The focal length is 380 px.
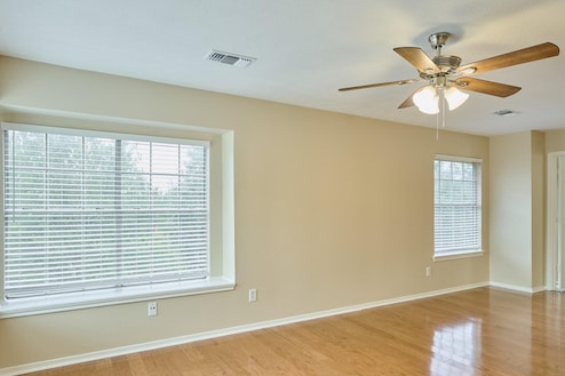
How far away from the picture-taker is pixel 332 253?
14.7 ft

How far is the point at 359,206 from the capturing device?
15.6 feet

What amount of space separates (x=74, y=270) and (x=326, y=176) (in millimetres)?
2773

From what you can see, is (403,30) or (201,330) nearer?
(403,30)

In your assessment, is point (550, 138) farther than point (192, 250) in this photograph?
Yes

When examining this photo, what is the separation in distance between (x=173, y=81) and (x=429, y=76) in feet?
7.15

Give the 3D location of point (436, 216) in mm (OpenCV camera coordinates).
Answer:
(2264, 427, 5634)

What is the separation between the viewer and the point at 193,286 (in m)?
3.65

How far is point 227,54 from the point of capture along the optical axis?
2.87 m

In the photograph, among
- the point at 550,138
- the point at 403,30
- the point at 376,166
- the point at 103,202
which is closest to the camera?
the point at 403,30

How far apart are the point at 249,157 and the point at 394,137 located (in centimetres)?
221

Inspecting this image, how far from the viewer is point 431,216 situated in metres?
5.49

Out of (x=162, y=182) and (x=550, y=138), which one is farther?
(x=550, y=138)

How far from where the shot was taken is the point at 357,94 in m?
3.85

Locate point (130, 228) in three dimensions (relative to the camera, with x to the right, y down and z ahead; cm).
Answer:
(-143, 38, 354)

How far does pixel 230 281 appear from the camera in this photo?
3828 mm

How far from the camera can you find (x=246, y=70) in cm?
320

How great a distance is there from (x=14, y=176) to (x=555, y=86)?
4.80m

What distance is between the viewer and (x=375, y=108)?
4406mm

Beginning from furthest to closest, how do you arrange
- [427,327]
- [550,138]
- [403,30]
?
1. [550,138]
2. [427,327]
3. [403,30]

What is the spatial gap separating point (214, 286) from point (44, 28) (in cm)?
249

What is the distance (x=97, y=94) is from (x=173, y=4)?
4.70ft

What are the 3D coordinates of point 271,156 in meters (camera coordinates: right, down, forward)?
(-0.12, -0.34, 4.11)
